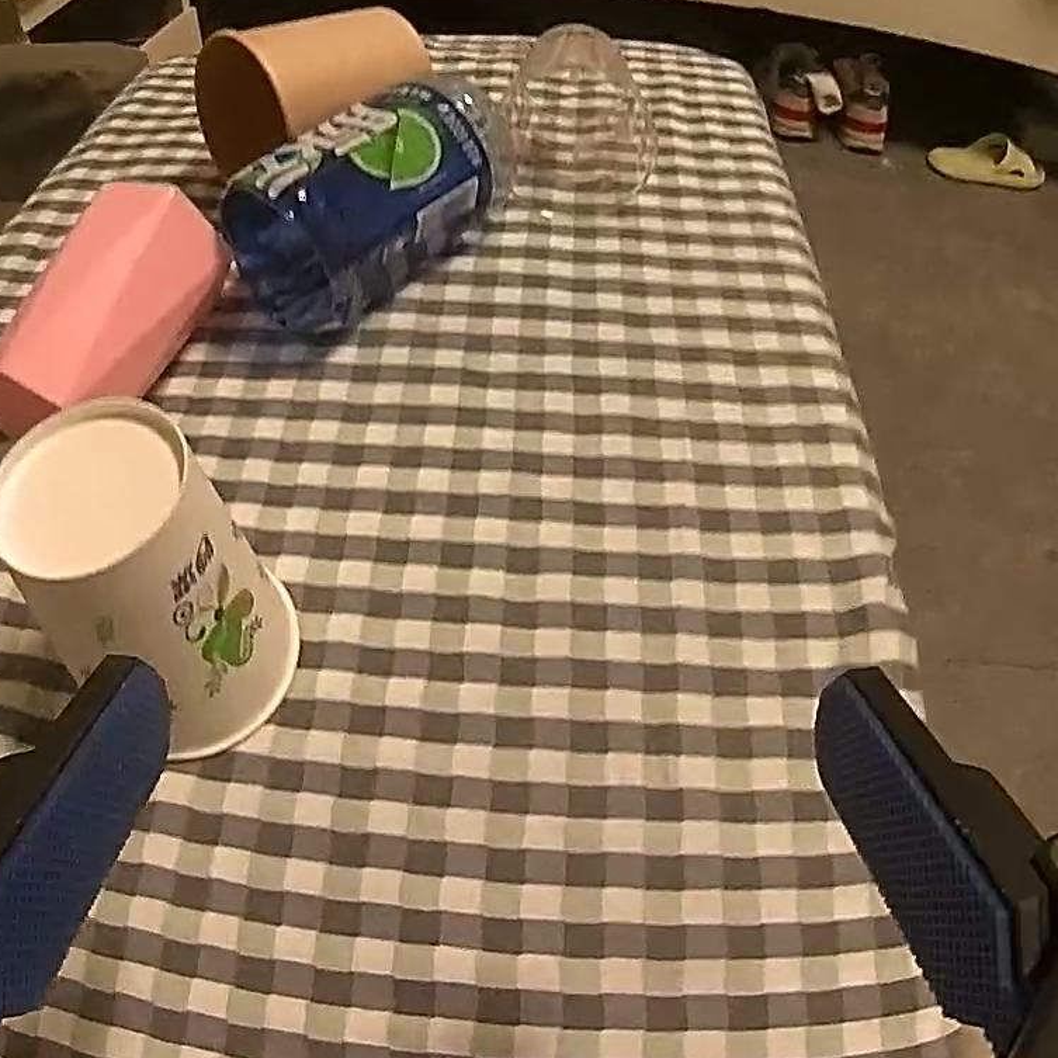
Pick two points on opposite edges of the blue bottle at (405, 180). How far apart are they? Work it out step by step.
True size ~ 12.0 cm
Edge pixels: (244, 280), (502, 121)
Size in the image = sqrt((502 - 244)**2 + (280 - 121)**2) = 303 px
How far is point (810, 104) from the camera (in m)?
1.38
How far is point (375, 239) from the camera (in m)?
0.30
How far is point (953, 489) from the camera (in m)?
0.91
